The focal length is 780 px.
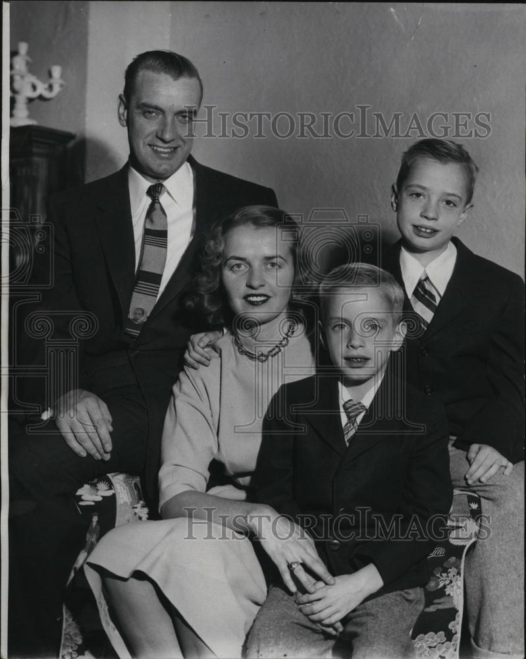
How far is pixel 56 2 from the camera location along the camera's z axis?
2.41 m

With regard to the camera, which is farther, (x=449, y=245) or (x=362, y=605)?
(x=449, y=245)

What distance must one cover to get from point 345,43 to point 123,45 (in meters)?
0.60

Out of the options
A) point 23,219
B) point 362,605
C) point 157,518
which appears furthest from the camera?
point 23,219

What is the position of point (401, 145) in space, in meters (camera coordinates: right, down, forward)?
(0.36, -0.48, 2.03)

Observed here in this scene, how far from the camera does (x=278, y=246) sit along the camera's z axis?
68.4 inches

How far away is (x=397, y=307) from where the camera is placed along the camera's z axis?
5.53 feet

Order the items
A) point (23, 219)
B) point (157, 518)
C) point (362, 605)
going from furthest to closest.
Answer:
point (23, 219) → point (157, 518) → point (362, 605)

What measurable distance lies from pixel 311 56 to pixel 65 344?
3.23 ft

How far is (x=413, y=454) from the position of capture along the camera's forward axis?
1624 millimetres

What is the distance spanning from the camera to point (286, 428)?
5.46 feet

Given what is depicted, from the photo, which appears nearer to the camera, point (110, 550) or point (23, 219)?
point (110, 550)

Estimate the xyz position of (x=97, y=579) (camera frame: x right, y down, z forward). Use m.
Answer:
(-0.34, 0.52, 1.60)

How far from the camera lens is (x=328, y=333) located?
1678 millimetres

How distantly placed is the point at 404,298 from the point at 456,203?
250 mm

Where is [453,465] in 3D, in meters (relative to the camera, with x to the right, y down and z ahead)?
(0.44, 0.32, 1.80)

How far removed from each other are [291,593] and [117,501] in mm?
484

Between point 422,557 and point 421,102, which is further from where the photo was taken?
point 421,102

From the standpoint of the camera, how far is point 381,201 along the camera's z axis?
207cm

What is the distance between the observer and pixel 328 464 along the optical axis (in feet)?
5.28

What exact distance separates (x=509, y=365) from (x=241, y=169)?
0.87 metres

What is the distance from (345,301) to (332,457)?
1.07 ft

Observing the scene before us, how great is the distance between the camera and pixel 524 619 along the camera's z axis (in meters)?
1.73
